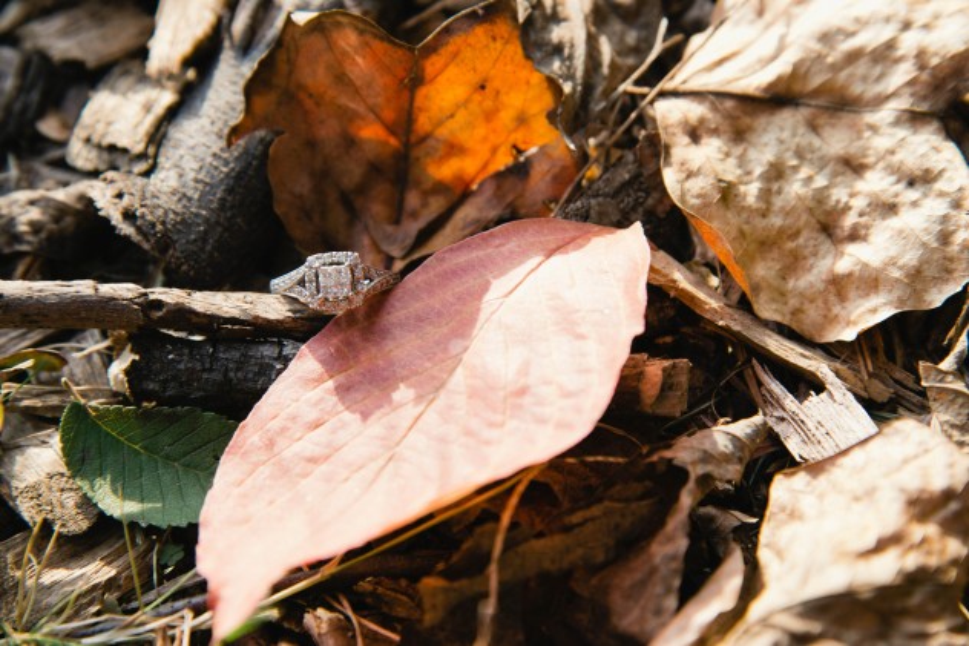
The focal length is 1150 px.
How long is the large pink leaf seen at <425, 401> please?
7.4 centimeters

Determine the length of the diamond ring seen at <333, 281>.
1.9 centimeters

What's the depth of the diamond ring seen at <333, 281> in this frame?
17.2 centimeters

